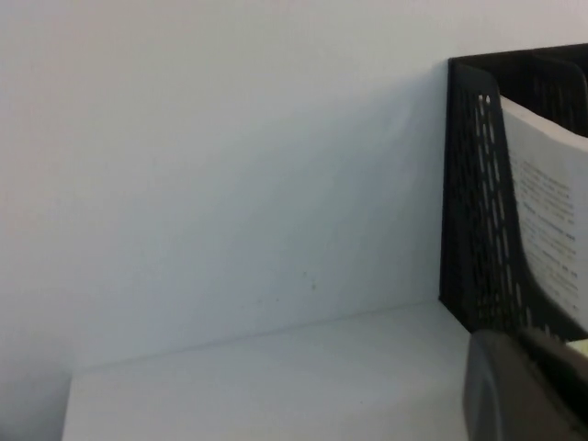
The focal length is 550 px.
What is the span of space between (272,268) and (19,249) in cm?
24.7

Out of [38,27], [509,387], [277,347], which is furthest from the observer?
[277,347]

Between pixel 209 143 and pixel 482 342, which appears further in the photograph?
pixel 209 143

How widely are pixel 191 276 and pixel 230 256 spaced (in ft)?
0.15

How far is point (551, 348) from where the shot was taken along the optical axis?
0.327 feet

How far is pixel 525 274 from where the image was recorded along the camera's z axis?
47.7cm

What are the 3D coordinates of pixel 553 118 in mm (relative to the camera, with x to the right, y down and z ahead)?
(243, -102, 518)

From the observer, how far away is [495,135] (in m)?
0.47

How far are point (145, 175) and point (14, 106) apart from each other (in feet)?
0.40

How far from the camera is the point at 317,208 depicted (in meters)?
0.58

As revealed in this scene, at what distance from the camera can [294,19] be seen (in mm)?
500

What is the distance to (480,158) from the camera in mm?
505

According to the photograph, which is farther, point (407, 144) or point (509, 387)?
point (407, 144)

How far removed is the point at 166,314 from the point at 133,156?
0.574ft

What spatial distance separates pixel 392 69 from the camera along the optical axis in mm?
542

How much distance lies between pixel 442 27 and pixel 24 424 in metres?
0.59

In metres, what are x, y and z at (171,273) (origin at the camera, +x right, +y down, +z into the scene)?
(-0.123, 0.047, 0.571)

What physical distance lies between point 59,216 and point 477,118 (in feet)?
1.28

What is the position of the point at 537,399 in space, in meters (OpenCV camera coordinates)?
(0.037, 0.025, 0.083)

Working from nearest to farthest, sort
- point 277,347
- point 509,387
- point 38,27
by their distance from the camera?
point 509,387 < point 38,27 < point 277,347

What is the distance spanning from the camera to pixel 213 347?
2.036 feet

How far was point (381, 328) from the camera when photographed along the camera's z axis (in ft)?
2.08

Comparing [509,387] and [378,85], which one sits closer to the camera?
[509,387]
